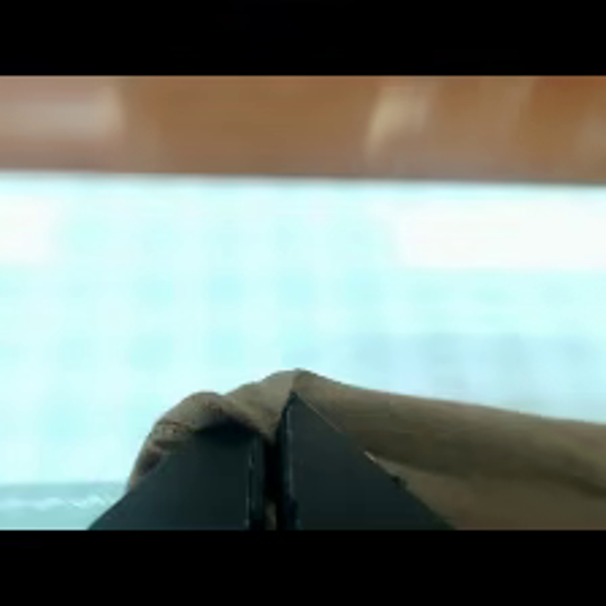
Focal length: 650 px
Query: distance from camera to the spot at (82,244)? Tell me briefly.
Result: The spot at (82,244) sits 24.8 inches from the camera.
Query: distance from camera to the spot at (112,258)? Tell me briefly.
Result: The spot at (112,258) sits 24.6 inches from the camera.
Query: distance from camera to the spot at (44,409)? Tell me briefly.
Result: The spot at (44,409) sits 21.6 inches from the camera.
Query: distance from camera to the spot at (290,123)? Tell me briefly.
Result: The spot at (290,123) sits 26.5 inches from the camera.
Query: distance from camera to the spot at (163,347)? Tell me briefly.
Result: The spot at (163,347) sits 23.0 inches from the camera.
Query: distance from camera to the spot at (426,169)? Tell me briefly.
Result: The spot at (426,169) sits 27.5 inches from the camera.
Query: Roughly how far is the spot at (82,244) from the spot at (44,409) in the actual scene? Tell me briefly.
Result: The spot at (82,244) and the spot at (44,409) are 6.7 inches apart.
